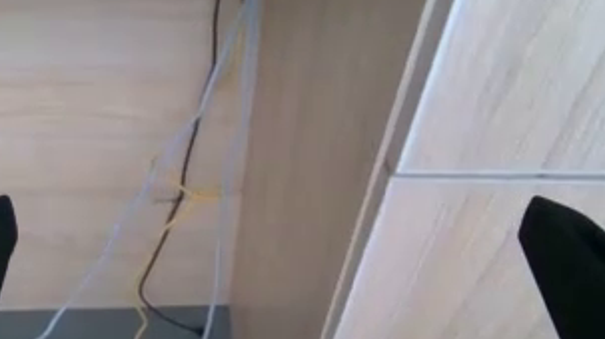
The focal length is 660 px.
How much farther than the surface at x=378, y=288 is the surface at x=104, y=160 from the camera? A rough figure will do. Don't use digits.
Five hundred twenty-five millimetres

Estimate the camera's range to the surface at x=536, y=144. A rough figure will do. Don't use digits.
Four hundred eight millimetres

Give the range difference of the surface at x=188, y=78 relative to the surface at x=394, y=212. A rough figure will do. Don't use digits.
Five hundred five millimetres

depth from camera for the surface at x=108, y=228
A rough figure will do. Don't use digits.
One thousand one hundred ten millimetres

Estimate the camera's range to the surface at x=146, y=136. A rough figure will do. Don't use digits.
Nine hundred ninety-three millimetres

